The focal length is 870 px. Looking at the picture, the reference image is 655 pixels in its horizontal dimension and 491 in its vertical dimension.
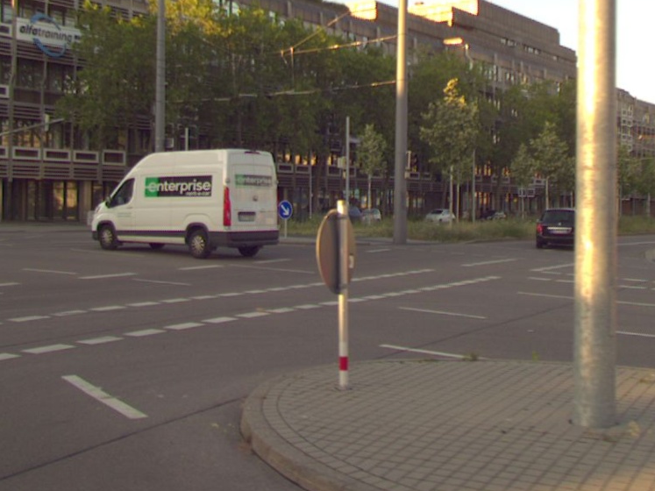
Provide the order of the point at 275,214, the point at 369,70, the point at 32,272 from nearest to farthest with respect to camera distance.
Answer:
the point at 32,272 → the point at 275,214 → the point at 369,70

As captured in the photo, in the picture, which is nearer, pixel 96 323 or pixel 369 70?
pixel 96 323

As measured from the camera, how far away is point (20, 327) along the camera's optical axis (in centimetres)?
1050

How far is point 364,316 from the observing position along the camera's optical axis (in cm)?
1278

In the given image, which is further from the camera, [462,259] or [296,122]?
[296,122]

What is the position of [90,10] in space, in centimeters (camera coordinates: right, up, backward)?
(-1567, 1511, -5663)

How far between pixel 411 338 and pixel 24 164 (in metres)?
55.0

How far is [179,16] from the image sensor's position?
195 ft

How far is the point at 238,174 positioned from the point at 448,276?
554 centimetres

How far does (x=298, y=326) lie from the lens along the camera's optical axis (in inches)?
444

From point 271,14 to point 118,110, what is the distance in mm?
16676

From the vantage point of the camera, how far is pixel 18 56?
60.0 metres

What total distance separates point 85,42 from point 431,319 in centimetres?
4899

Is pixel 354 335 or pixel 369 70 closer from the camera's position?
pixel 354 335

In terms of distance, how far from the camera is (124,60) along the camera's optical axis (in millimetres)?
54468

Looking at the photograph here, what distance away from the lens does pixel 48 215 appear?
66.3 meters

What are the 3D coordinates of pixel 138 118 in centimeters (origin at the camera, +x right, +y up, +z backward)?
(-1470, 957, -6722)

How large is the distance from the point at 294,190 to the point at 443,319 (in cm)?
1026

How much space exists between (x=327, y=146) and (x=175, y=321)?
65048 mm

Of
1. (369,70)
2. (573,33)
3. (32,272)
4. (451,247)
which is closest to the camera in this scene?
(573,33)

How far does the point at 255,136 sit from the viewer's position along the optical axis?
64008 millimetres

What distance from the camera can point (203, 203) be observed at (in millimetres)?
21805

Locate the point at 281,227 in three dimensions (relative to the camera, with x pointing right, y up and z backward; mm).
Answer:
(-1151, 456, -21852)
